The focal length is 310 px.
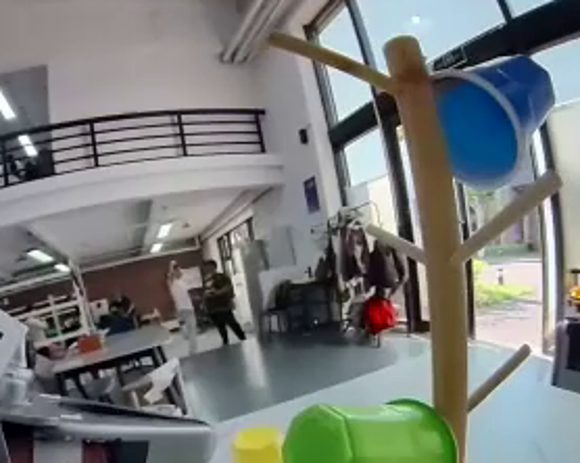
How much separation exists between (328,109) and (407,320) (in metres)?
3.070

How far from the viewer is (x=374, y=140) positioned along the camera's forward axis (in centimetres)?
403.5

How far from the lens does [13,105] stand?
183.50 inches

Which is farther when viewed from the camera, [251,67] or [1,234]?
[251,67]

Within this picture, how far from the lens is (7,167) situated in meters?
3.768

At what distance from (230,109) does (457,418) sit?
5763 mm

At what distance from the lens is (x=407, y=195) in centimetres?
361.3

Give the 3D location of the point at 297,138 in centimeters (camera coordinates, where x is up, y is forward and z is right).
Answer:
(136.4, 484.6, 11.0)

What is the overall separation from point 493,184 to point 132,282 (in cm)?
698.5

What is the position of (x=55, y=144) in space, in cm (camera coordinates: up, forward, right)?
(148.2, 411.4, -328.9)

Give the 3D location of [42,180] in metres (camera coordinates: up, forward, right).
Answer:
(0.905, 3.694, -3.196)

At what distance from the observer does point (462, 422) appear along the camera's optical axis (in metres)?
0.149

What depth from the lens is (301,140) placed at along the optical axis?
15.662ft

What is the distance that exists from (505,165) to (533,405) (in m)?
0.384

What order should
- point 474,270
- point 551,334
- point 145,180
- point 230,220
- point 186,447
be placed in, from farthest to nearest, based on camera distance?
point 230,220 > point 145,180 > point 474,270 > point 551,334 > point 186,447

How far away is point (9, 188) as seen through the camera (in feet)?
11.381

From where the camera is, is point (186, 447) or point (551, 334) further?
point (551, 334)

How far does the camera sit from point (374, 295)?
344.5cm

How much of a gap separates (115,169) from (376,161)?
339.0cm

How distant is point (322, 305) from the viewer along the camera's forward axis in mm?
4386

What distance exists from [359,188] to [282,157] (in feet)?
4.957

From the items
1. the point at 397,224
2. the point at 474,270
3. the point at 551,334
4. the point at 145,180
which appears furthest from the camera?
the point at 145,180

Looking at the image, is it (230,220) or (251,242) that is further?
(230,220)
